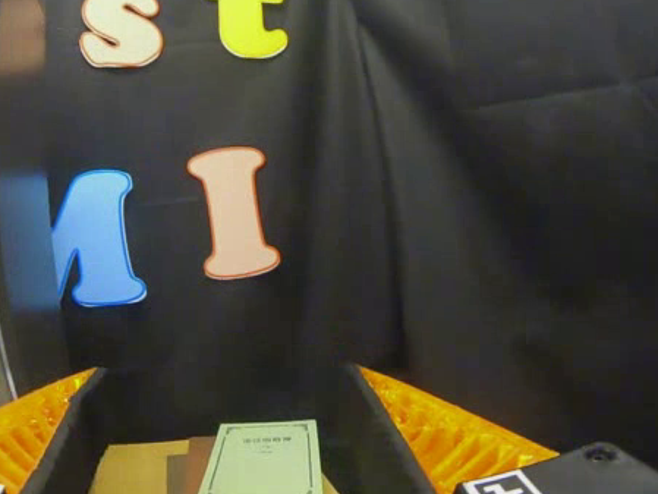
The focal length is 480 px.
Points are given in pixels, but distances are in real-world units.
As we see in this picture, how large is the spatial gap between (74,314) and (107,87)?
49.1 cm

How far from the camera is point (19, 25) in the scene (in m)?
0.396

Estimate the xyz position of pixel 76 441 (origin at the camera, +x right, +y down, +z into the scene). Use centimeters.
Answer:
(-6.5, 6.5, 10.7)

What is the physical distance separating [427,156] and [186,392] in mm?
674

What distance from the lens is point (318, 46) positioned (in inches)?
36.04

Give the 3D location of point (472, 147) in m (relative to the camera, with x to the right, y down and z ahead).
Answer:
(0.259, -0.187, 0.782)

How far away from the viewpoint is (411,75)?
854 millimetres

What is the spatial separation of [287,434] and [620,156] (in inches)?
26.97

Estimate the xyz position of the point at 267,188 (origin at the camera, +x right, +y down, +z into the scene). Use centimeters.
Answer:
(-11.7, -12.7, 88.0)

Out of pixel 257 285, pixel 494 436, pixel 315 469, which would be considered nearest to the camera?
pixel 494 436

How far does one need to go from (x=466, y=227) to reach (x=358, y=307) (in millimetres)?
266

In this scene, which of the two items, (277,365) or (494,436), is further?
(277,365)

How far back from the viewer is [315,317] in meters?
0.910

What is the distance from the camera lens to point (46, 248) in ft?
1.875

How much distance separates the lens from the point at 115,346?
0.768m

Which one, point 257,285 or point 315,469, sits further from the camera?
point 257,285

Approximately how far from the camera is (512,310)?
0.774 meters

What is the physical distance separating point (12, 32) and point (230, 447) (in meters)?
0.693

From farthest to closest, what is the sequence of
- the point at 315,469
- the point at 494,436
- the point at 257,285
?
the point at 257,285
the point at 315,469
the point at 494,436

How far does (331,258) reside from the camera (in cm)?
90.2

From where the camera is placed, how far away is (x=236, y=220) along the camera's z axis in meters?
0.859

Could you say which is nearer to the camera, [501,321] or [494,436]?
[494,436]

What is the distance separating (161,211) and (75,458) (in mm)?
753
